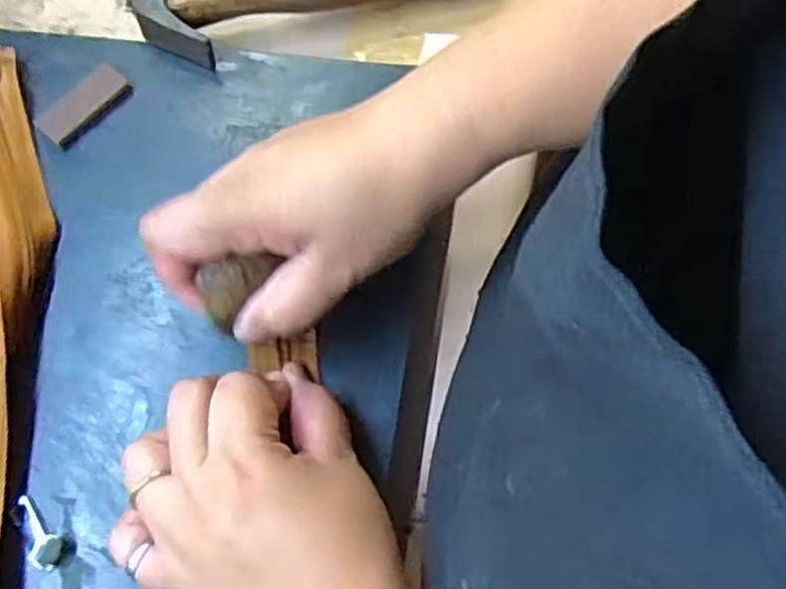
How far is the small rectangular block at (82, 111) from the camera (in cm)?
40.6
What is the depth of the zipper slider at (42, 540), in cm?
33.7
